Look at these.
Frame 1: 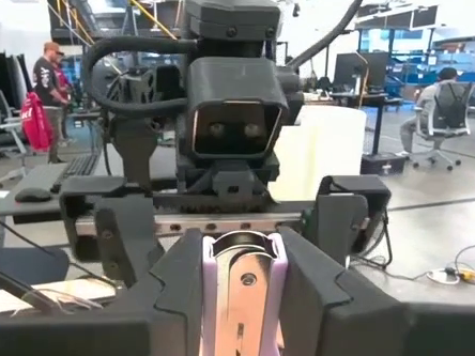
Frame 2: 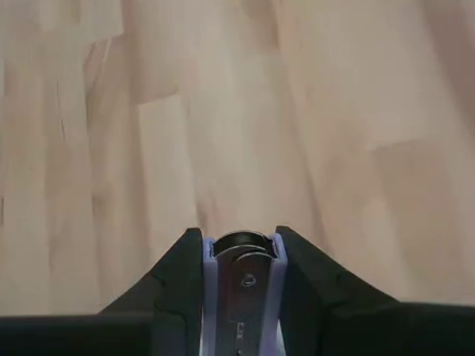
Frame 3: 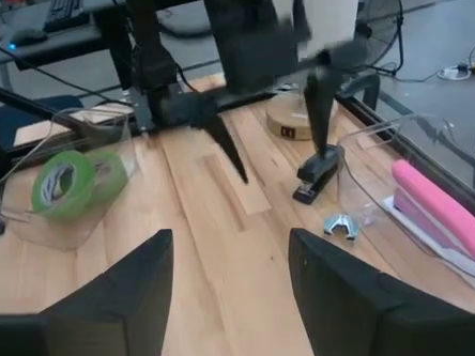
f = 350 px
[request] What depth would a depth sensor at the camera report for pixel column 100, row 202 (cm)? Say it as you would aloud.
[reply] fifty-nine centimetres
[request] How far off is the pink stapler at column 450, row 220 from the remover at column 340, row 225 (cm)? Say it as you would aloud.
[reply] thirteen centimetres
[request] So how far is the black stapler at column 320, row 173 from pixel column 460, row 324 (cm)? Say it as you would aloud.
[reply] fifty-two centimetres
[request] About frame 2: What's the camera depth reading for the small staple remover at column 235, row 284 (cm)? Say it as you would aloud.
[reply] nine centimetres
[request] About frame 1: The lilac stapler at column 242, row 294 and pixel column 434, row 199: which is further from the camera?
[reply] pixel column 434, row 199
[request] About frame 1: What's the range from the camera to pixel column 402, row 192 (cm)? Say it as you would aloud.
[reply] four hundred three centimetres
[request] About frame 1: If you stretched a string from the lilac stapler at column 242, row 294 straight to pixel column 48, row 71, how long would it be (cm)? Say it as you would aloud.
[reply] four hundred eighty centimetres
